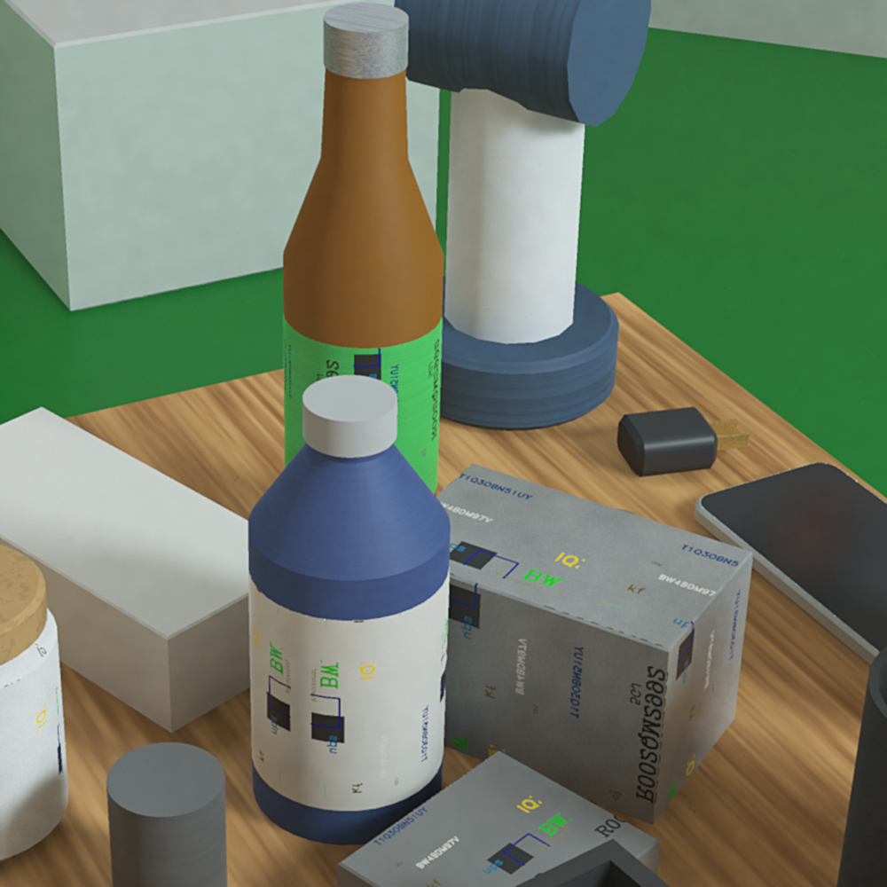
Given the surface at (597, 373) and the box at (588, 639), the farther one from the lens is the surface at (597, 373).
The straight-line distance between the surface at (161, 96) and the surface at (597, 373) is 175.6 cm.
The estimated depth of the bottle at (347, 624) from the camera is 72.7 cm.
The plug at (674, 441) is at a depth of 97.8 cm.
Of the surface at (715, 401) and the surface at (285, 223), the one nearer the lens is the surface at (715, 401).
The surface at (161, 96) appears at a camera distance of 268.7 cm.
